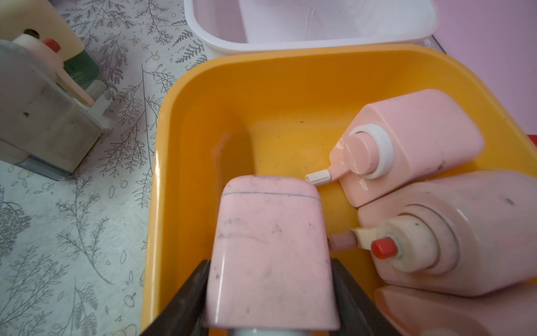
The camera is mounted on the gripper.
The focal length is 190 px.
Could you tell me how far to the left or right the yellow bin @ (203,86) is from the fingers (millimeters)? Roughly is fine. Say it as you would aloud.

Forty-eight millimetres to the left

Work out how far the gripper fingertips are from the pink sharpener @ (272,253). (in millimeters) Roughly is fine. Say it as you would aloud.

Seventeen millimetres

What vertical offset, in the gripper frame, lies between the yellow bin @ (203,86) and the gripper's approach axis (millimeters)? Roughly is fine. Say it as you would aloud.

Seventy-three millimetres up

